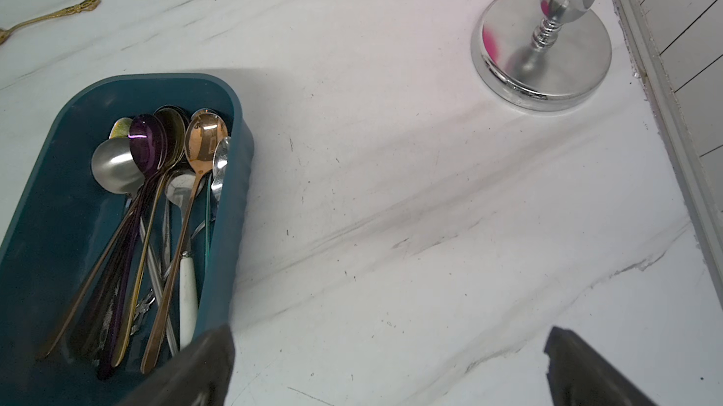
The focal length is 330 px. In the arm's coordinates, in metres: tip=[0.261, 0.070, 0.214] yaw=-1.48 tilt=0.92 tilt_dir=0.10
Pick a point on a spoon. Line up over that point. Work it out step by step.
Spoon: pixel (205, 129)
Where the gripper would land: (391, 337)
Error right in the image ≈ -0.180 m
Error up in the image ≈ 0.167 m
Image right, in the arm's axes = (cos(yaw), sin(yaw)) = (cos(-1.48), sin(-1.48)) = (0.091, -0.996)
Image up, in the arm's axes = (-sin(yaw), cos(yaw)) = (0.996, 0.091)
Move = error right × image right + error up × image up = -0.180 × (0.091, -0.996) + 0.167 × (0.996, 0.091) = (0.150, 0.194) m
Target = tip + move = (0.261, 0.070) + (0.150, 0.194) = (0.411, 0.264) m
Distance to move = √(0.150² + 0.194²) = 0.245 m
Already lined up (within 0.02 m)? 0.245 ≥ 0.02, so no
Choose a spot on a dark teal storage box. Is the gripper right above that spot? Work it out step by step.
Dark teal storage box: pixel (68, 213)
Where the gripper would land: (391, 337)
Error right in the image ≈ -0.288 m
Error up in the image ≈ 0.090 m
Image right, in the arm's axes = (cos(yaw), sin(yaw)) = (cos(-1.48), sin(-1.48)) = (0.091, -0.996)
Image up, in the arm's axes = (-sin(yaw), cos(yaw)) = (0.996, 0.091)
Move = error right × image right + error up × image up = -0.288 × (0.091, -0.996) + 0.090 × (0.996, 0.091) = (0.063, 0.295) m
Target = tip + move = (0.261, 0.070) + (0.063, 0.295) = (0.324, 0.365) m
Distance to move = √(0.063² + 0.295²) = 0.302 m
Lined up (within 0.02 m)? 0.302 ≥ 0.02, so no
